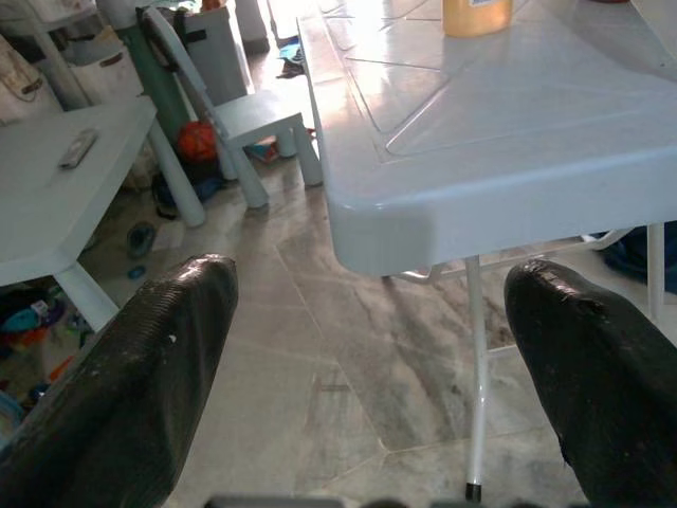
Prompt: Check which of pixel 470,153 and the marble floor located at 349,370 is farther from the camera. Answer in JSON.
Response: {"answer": "marble floor located at 349,370"}

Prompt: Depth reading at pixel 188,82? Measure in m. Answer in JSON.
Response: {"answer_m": 1.154}

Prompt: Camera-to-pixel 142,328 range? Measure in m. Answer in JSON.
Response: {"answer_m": 0.065}

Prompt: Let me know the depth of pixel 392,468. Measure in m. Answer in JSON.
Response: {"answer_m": 0.793}

